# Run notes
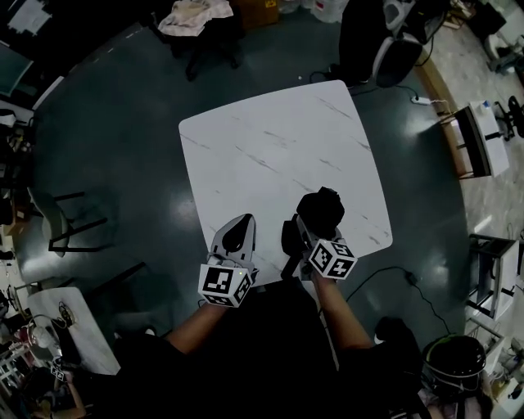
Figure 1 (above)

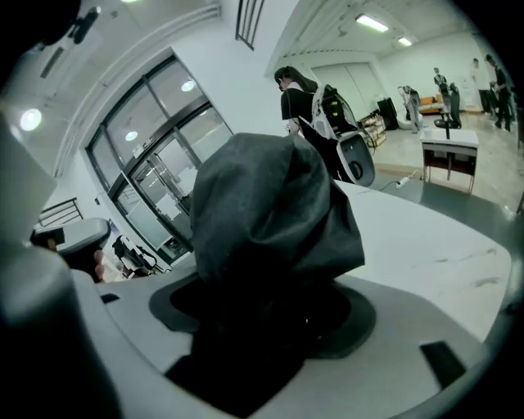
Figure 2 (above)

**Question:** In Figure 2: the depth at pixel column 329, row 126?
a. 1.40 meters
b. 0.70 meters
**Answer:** b

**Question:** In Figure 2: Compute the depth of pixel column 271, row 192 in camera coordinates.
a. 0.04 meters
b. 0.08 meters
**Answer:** b

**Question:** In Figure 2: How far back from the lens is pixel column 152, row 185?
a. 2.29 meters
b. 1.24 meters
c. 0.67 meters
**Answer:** a

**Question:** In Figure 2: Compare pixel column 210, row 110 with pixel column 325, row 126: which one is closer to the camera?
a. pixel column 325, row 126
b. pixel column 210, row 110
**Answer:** a

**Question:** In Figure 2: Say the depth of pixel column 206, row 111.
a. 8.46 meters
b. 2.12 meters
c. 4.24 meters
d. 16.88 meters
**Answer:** b

